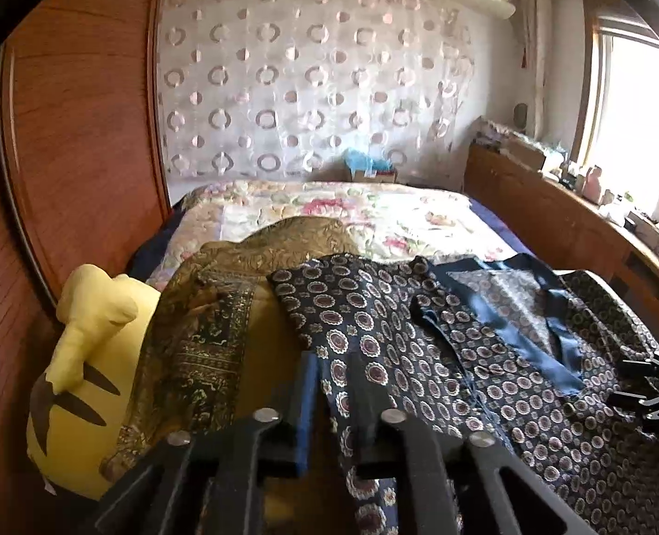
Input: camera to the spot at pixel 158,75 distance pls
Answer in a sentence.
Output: From the lens, the spot at pixel 158,75 is about 132 cm away.
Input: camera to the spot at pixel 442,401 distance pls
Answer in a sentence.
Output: From the lens, the spot at pixel 442,401 is about 18 cm away.
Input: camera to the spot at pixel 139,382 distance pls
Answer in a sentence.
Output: From the lens, the spot at pixel 139,382 is about 16 cm away.
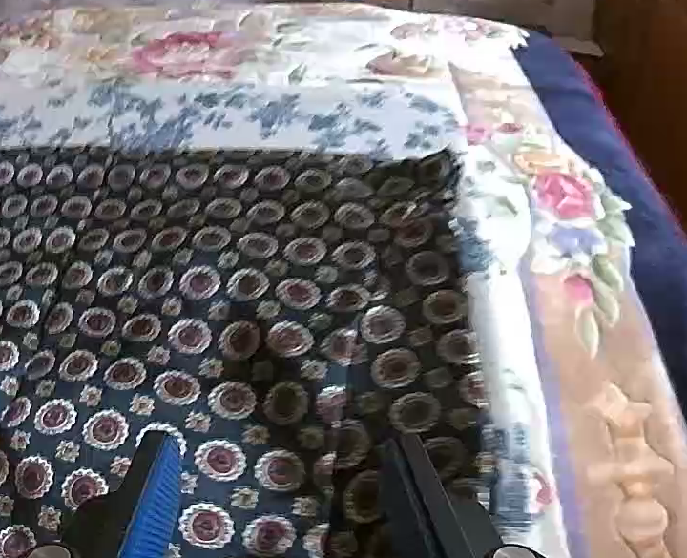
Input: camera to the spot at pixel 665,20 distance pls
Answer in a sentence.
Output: From the lens, the spot at pixel 665,20 is about 141 cm away.
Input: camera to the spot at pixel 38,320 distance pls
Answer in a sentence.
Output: From the lens, the spot at pixel 38,320 is about 23 cm away.
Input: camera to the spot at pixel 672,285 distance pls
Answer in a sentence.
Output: From the lens, the spot at pixel 672,285 is about 72 cm away.
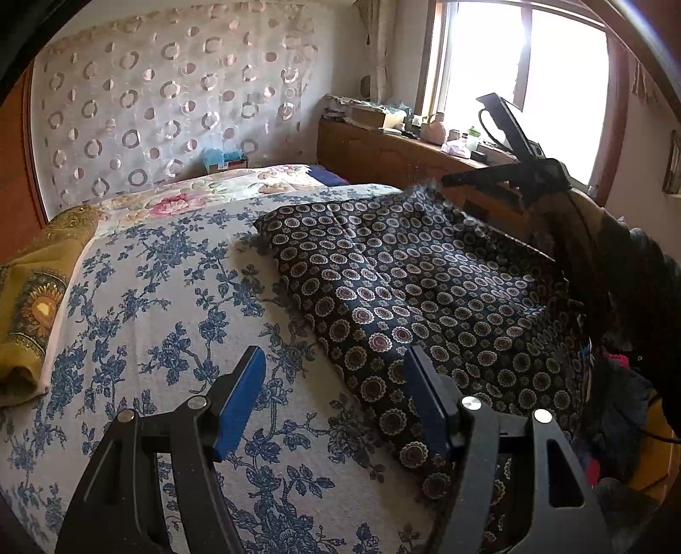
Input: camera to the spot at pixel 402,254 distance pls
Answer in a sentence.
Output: From the lens, the spot at pixel 402,254 is about 27 cm away.
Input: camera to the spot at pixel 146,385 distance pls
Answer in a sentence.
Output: From the lens, the spot at pixel 146,385 is about 14 cm away.
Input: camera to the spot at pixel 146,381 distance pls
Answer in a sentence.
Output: From the lens, the spot at pixel 146,381 is about 14 cm away.
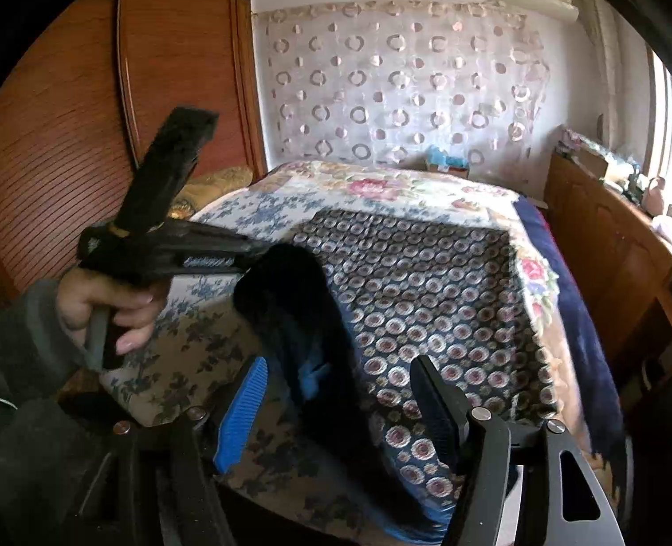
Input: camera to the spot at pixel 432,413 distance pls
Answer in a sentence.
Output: From the lens, the spot at pixel 432,413 is about 8 cm away.
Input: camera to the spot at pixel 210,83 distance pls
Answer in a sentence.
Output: From the lens, the spot at pixel 210,83 is about 93 cm away.
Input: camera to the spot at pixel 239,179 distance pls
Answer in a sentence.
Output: From the lens, the spot at pixel 239,179 is about 55 cm away.
